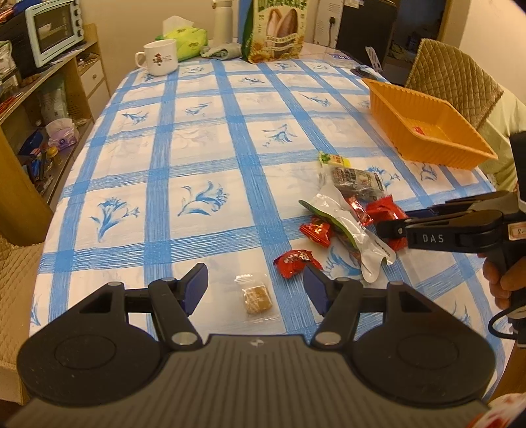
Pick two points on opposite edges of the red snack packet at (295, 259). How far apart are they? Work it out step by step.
True size ≈ 2.2 cm
Edge pixels: (293, 249), (299, 272)
Size in pixels = √((299 − 293)² + (272 − 249)²) = 24 px
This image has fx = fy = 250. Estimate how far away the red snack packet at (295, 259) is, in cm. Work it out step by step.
Distance from the camera = focal length × true size / size in pixels = 250 × 2.2 / 24 = 22.9 cm
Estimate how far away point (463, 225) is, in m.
0.13
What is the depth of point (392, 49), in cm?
242.8
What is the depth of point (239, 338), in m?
0.06
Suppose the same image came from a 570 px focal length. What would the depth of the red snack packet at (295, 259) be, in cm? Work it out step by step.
Distance from the camera = focal length × true size / size in pixels = 570 × 2.2 / 24 = 52.2 cm
